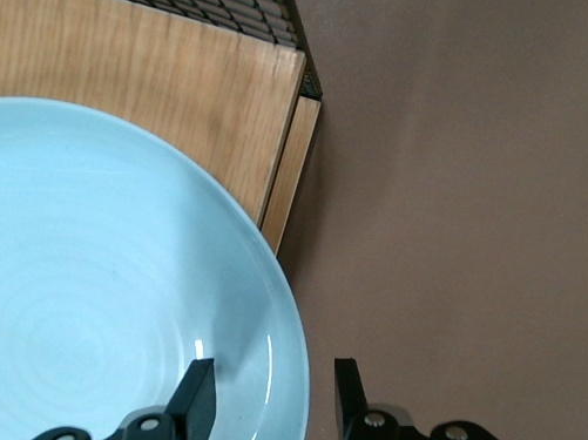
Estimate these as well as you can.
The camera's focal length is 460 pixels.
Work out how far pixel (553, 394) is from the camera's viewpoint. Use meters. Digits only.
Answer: 0.317
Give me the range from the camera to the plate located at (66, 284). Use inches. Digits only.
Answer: 6.1
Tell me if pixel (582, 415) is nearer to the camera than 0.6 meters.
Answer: yes
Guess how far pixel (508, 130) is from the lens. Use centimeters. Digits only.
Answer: 29.1
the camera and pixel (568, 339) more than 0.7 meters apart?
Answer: no
